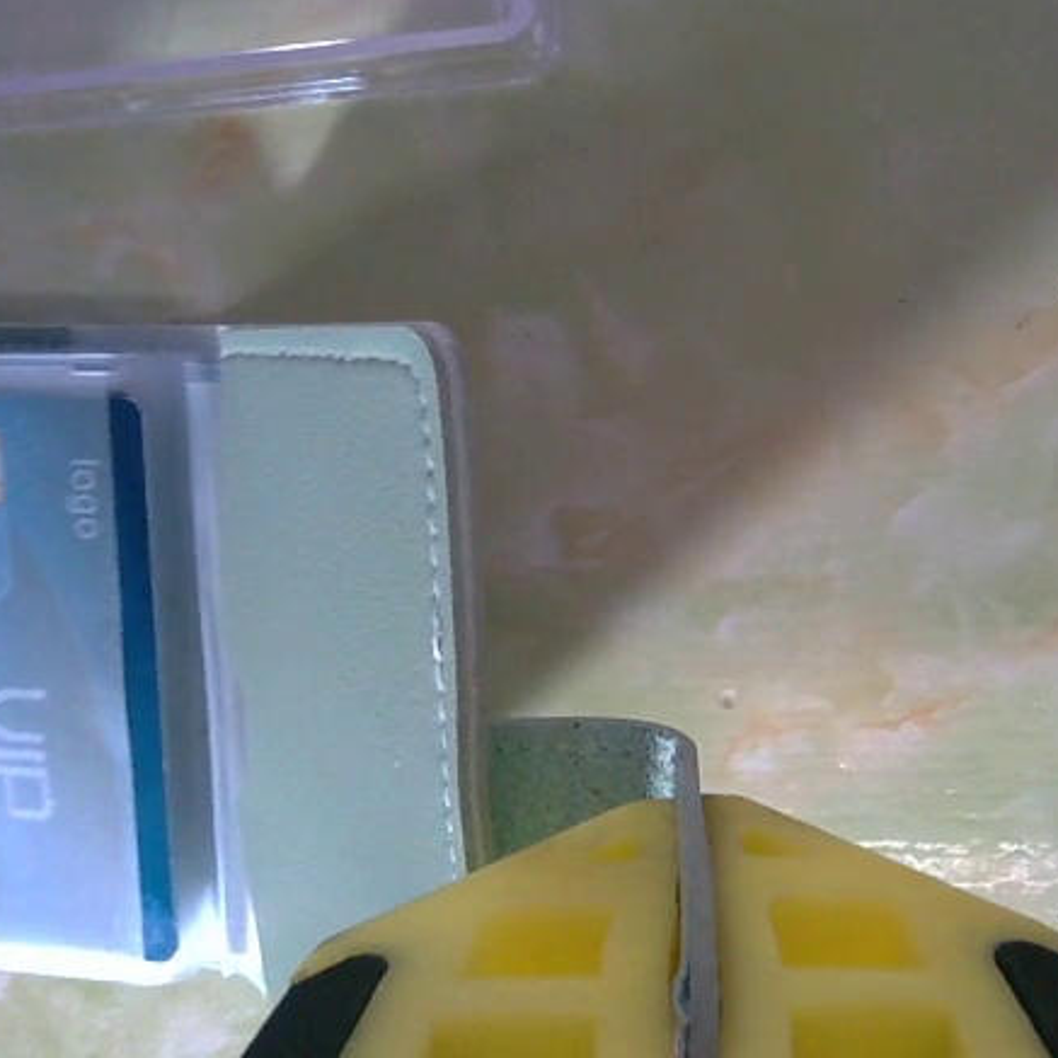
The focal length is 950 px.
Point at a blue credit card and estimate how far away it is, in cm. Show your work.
Pixel: (27, 754)
Edge pixels: (33, 393), (33, 943)
Apparent size = 943 - 393 = 550 px
Physical size ≈ 8.4 cm
Distance = focal length × physical size / apparent size = 950 × 8.4 / 550 = 14.5 cm
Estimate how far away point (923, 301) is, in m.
0.12
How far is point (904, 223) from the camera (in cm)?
12.4
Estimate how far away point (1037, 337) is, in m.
0.12
